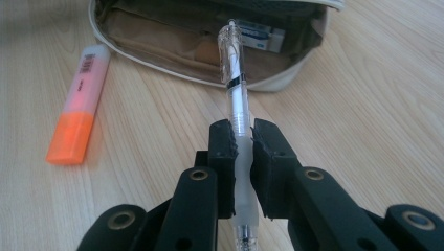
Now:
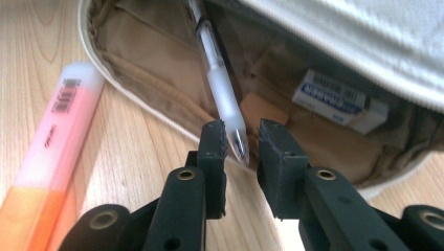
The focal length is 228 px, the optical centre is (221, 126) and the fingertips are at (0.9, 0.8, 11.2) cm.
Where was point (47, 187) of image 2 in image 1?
[82, 110]
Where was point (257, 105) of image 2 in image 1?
[211, 48]
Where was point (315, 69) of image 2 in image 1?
[240, 18]
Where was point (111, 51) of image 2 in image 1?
[112, 34]
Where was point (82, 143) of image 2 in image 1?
[100, 91]
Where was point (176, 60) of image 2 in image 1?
[157, 32]
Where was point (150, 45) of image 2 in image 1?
[138, 26]
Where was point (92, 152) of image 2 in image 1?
[107, 96]
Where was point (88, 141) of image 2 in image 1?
[104, 91]
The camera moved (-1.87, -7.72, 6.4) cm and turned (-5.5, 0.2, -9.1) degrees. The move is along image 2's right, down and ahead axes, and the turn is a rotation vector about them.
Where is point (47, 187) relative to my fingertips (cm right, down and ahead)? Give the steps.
In image 1: (82, 110)
Lens distortion: small
With the camera's turn undone = (82, 110) rotated by (5.5, -0.2, 9.1) degrees = (85, 65)
Parallax in y = 65 − 187 = -122 px
Pixels from centre = 65 − 126 = -61 px
Depth = (focal length × move down − pixels from centre × move ahead) ÷ parallax = (228 × (-7.72) − (-61) × 6.4) ÷ (-122) = (-1760.16 − (-390.4)) ÷ (-122) = -1369.76 ÷ (-122) = 11.2 cm
Right of the camera = (x − centre x) × depth ÷ focal length = (47 − 221) × 11.2 ÷ 228 = -8.5 cm
Down from the camera = (y − centre y) × depth ÷ focal length = (187 − 126) × 11.2 ÷ 228 = 3.0 cm
From the fingertips = (right, down, depth) − fingertips = (-8.5, 3.0, 11.2) − (0.9, 0.8, 11.2) = (-9.4, 2.2, 0.0) cm
Between the fingers? no
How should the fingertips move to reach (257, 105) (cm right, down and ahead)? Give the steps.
In image 1: (211, 48)
Lens distortion: small
With the camera's turn undone = (211, 48) rotated by (5.5, -0.2, 9.1) degrees = (225, 22)
Parallax in y = 22 − 105 = -83 px
Pixels from centre = 22 − 126 = -104 px
Depth = (focal length × move down − pixels from centre × move ahead) ÷ parallax = (228 × (-7.72) − (-104) × 6.4) ÷ (-83) = (-1760.16 − (-665.6)) ÷ (-83) = -1094.56 ÷ (-83) = 13.2 cm
Right of the camera = (x − centre x) × depth ÷ focal length = (257 − 221) × 13.2 ÷ 228 = 2.1 cm
Down from the camera = (y − centre y) × depth ÷ focal length = (105 − 126) × 13.2 ÷ 228 = -1.2 cm
From the fingertips = (right, down, depth) − fingertips = (2.1, -1.2, 13.2) − (0.9, 0.8, 11.2) = (1.2, -2.0, 2.0) cm
Between the fingers? no
